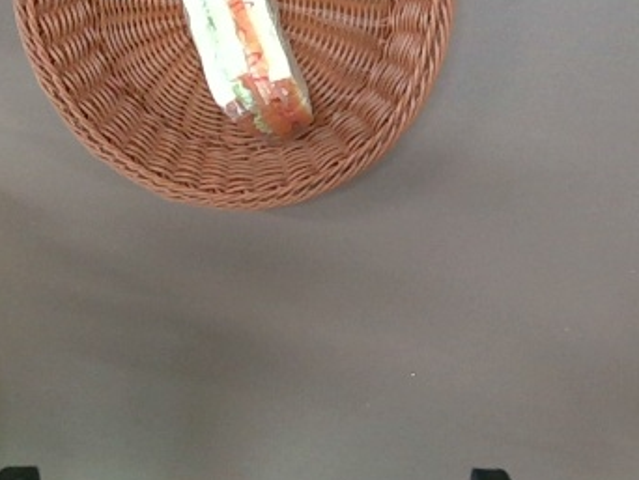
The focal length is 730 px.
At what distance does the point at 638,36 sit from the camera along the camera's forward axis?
0.519m

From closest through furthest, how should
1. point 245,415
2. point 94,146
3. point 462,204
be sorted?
point 94,146 < point 462,204 < point 245,415

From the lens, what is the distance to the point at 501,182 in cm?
56.2

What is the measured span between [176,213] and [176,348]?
12.4 centimetres

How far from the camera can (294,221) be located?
585 millimetres

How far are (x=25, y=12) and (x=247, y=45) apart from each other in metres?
0.173

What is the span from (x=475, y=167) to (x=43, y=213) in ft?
1.156

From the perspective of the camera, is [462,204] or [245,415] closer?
[462,204]

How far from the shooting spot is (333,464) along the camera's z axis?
66.2cm

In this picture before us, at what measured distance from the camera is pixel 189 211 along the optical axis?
0.589 meters

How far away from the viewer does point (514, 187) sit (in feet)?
1.846

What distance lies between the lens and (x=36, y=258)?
613mm

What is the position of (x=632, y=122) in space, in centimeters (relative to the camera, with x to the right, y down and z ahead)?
(23.3, -8.8, 54.0)

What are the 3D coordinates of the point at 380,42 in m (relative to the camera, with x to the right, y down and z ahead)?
(0.044, -0.142, 0.523)

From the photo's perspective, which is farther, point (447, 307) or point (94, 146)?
point (447, 307)

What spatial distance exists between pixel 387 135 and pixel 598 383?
29.4 centimetres

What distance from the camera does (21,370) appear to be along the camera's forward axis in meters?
0.652

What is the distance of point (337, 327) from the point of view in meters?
0.615

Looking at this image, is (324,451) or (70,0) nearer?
(70,0)

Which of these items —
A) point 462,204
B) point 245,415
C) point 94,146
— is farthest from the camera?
point 245,415

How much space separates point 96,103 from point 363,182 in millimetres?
209

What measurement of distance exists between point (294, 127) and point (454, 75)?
13.4 centimetres

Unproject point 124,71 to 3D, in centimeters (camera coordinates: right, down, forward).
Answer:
(-14.6, -12.6, 54.2)
